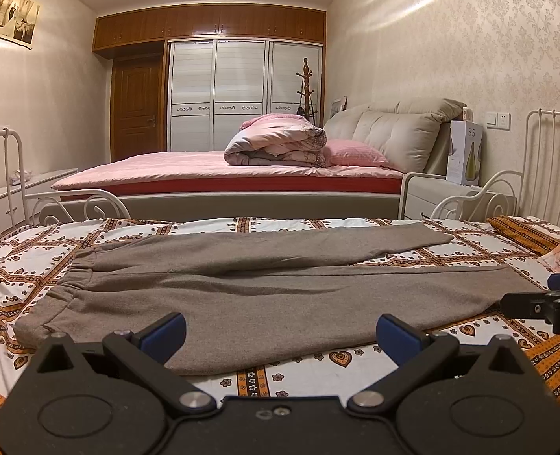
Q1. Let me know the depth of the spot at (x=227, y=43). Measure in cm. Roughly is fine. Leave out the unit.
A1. 342

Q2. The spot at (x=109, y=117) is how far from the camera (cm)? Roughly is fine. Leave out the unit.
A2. 371

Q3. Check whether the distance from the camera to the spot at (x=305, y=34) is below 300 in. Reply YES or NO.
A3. YES

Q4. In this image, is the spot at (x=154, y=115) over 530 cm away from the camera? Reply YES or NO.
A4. NO

